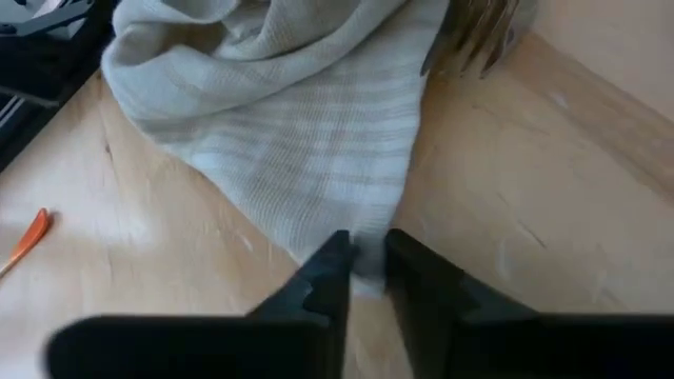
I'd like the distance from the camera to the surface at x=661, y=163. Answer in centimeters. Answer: Around 8.4 cm.
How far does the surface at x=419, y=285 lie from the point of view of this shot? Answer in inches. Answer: About 2.9 in from the camera.
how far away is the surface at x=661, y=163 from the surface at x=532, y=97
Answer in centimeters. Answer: Estimated: 3.6 cm.
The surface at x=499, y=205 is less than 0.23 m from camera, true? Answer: Yes
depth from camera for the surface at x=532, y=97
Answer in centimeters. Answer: Somewhere near 10.3 cm.
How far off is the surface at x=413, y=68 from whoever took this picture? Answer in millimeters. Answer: Approximately 125 mm.
